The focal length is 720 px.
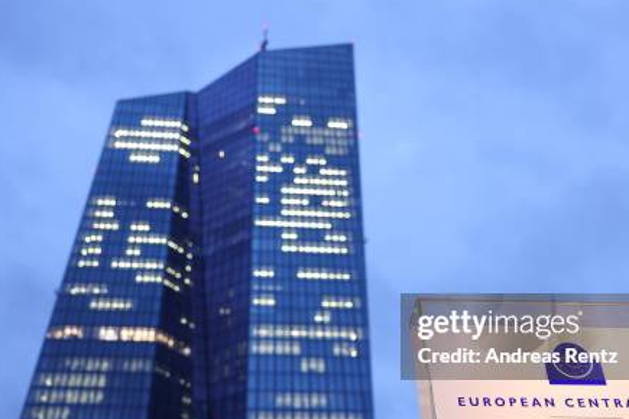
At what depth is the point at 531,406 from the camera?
51.4 feet

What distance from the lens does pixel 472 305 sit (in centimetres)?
1723

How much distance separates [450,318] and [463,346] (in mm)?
770

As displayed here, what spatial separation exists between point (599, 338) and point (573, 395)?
193cm

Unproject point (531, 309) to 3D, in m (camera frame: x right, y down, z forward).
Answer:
(5.19, 2.41, 17.15)

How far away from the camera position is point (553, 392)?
16.0m

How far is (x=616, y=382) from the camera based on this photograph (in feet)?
53.3

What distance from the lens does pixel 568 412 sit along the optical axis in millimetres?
15625

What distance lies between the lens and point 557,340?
55.6 feet

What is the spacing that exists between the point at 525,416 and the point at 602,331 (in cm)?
332

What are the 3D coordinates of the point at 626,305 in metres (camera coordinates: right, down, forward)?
(7.65, 2.36, 17.55)

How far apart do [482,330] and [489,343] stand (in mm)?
393

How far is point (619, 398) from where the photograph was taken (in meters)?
16.0

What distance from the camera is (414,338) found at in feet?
55.5

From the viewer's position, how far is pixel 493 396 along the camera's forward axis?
15824 mm

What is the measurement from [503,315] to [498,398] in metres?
2.15

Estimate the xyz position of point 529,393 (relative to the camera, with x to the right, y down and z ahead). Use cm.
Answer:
(480, 411, 1591)

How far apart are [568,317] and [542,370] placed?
1.83m
